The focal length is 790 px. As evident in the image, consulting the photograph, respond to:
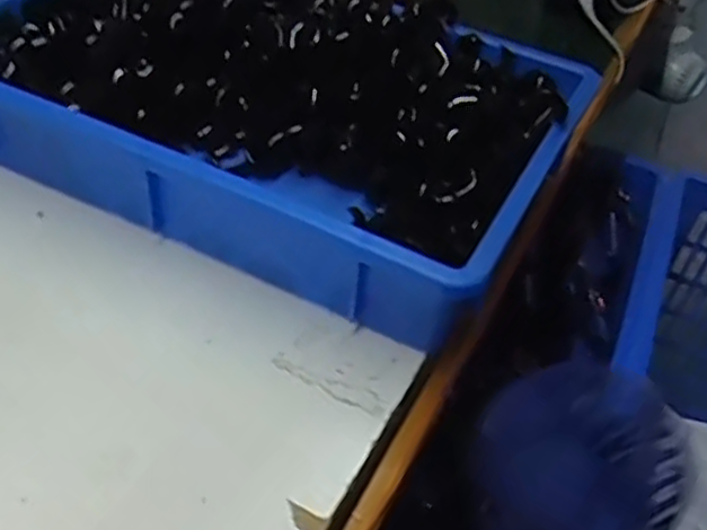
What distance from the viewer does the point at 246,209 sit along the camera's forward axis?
469mm

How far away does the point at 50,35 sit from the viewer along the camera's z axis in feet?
1.88

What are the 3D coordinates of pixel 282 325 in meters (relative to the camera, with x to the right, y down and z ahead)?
(-0.044, 0.038, 0.495)

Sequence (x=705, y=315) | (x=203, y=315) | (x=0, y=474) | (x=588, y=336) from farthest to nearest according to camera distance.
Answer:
(x=705, y=315), (x=588, y=336), (x=203, y=315), (x=0, y=474)

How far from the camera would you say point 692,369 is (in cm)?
118.7

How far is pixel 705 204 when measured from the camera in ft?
3.37

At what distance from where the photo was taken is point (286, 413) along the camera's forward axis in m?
0.44

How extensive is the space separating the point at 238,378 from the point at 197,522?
0.10 metres

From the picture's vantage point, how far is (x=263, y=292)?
0.52 meters

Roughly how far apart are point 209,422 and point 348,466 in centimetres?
8.2

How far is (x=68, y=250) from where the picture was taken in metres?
0.53

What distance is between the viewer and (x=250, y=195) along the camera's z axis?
461mm

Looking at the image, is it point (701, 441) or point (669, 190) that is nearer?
point (669, 190)

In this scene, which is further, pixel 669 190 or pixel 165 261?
pixel 669 190

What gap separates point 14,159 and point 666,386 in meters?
1.00

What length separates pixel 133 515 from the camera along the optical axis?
38.9 cm

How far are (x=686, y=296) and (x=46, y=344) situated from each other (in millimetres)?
924

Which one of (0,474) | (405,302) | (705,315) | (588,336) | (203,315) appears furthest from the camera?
(705,315)

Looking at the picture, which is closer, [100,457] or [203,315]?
[100,457]

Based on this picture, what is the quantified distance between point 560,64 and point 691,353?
72.2 centimetres

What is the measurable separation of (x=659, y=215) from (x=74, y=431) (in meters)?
0.87

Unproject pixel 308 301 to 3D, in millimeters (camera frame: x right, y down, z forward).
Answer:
(-29, 23, 505)

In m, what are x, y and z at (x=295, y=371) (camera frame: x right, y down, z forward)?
(-0.034, 0.063, 0.465)
